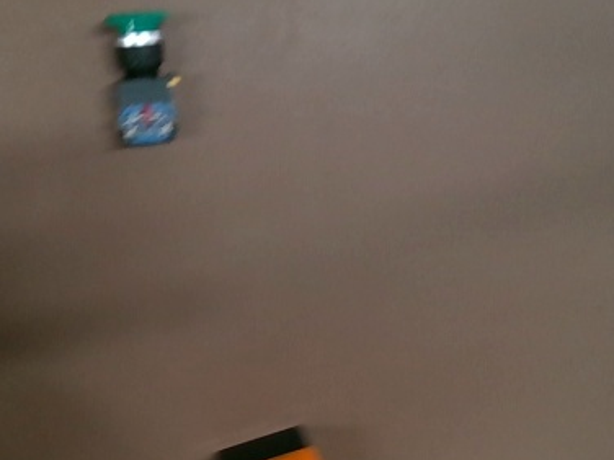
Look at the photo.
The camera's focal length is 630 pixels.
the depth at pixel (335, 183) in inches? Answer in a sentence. From where the picture was taken, pixel (335, 183) is about 18.0 in away.
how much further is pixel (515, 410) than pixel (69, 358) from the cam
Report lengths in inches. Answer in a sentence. The additional distance from the camera to pixel (515, 410), beyond pixel (69, 358), is 3.7 in.
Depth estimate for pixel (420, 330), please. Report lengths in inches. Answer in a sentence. The range from the camera to pixel (420, 330) is 19.6 in.
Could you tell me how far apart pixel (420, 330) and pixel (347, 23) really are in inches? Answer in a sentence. Pixel (347, 23) lies at a distance from pixel (420, 330) of about 9.1 in.
